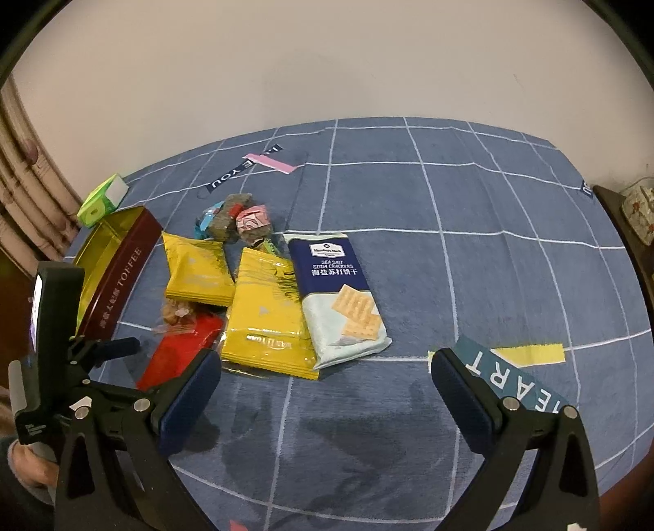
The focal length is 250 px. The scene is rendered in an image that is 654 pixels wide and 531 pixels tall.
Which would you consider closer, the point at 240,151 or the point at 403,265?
the point at 403,265

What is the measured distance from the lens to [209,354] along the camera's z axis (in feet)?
0.309

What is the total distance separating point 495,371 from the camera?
0.495ft

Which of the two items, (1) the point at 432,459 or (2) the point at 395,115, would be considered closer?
(1) the point at 432,459

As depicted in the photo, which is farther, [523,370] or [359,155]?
[359,155]

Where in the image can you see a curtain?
(24, 196)

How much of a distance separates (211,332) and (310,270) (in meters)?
0.102

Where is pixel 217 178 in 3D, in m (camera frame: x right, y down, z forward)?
(-0.179, -0.163, 0.367)

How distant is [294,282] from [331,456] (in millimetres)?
139

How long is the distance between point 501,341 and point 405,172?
0.229 meters

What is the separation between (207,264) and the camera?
217 mm

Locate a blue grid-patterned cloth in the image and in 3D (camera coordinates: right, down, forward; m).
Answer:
[470, 265], at (0.132, -0.011, 0.205)

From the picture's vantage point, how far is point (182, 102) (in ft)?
1.267

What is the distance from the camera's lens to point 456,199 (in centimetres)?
25.2

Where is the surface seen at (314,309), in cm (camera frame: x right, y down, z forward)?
(-0.8, 2.2, 17.3)

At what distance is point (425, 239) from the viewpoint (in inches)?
9.02

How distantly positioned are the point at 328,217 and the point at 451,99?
351mm

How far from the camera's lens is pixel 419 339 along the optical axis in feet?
0.586

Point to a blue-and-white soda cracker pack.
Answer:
[339,294]

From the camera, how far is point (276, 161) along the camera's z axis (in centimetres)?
35.6
